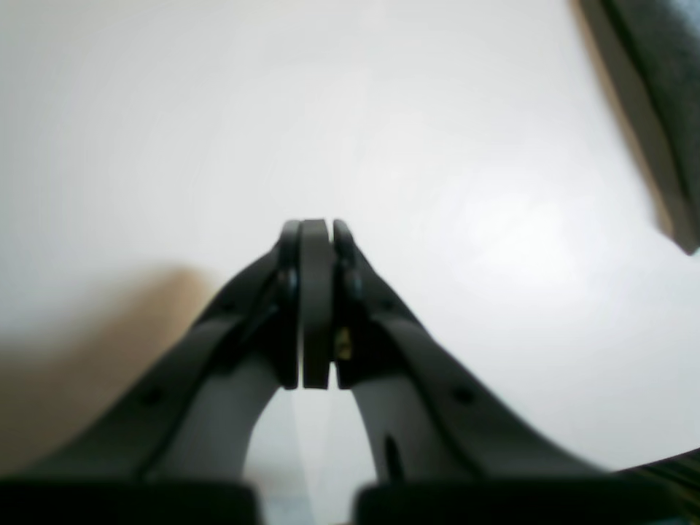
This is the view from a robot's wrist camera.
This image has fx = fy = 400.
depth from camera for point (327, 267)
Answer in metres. roughly 0.100 m
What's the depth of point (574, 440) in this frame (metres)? roughly 0.178 m
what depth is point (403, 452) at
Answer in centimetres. roughly 7.5 cm
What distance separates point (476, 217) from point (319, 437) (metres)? roughly 0.117 m
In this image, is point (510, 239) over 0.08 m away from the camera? yep
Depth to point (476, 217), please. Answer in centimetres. roughly 17.9 cm
